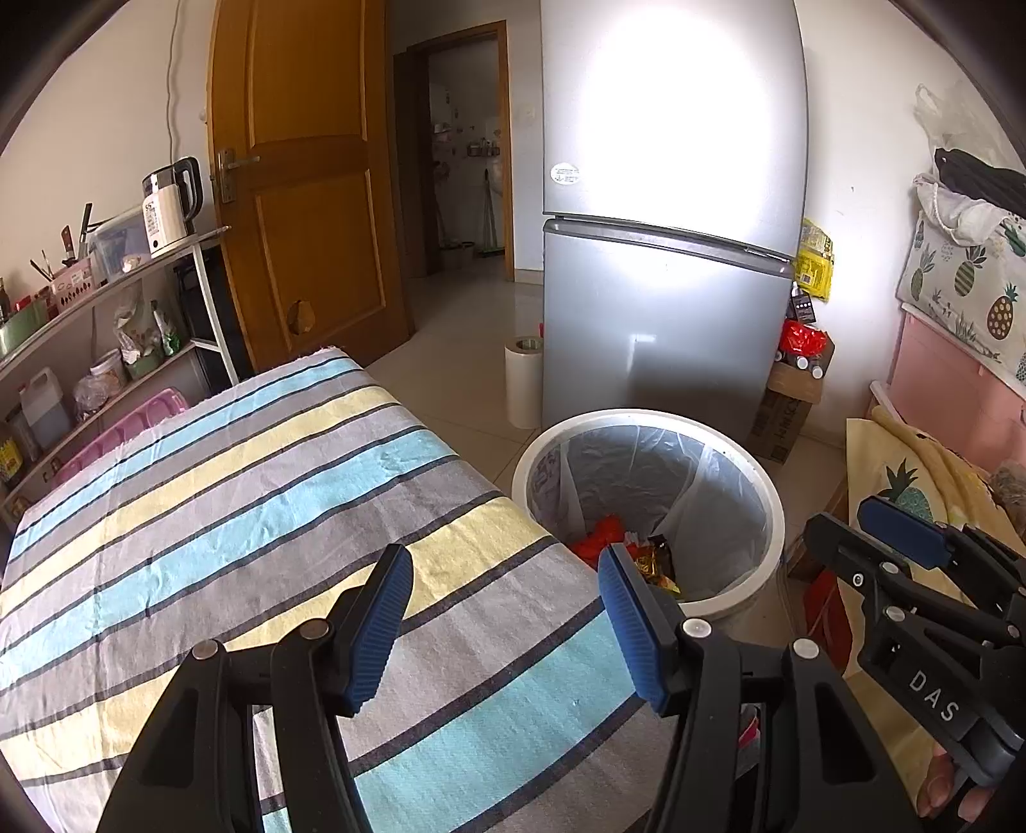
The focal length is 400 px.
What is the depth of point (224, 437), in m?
0.33
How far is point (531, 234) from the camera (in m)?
2.33
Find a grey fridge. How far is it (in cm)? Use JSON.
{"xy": [635, 192], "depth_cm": 55.4}
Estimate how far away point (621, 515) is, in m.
0.47
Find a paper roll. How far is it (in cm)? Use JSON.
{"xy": [521, 351], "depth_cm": 104.3}
